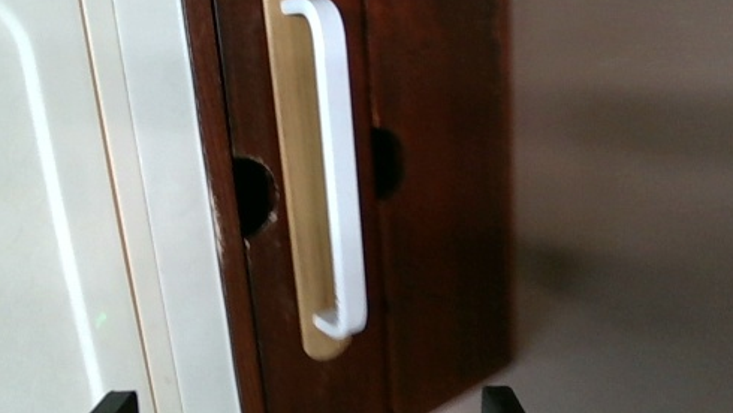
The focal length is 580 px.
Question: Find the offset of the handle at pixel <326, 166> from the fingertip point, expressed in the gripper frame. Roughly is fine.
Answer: right 0 centimeters, up 4 centimeters, forward 11 centimeters

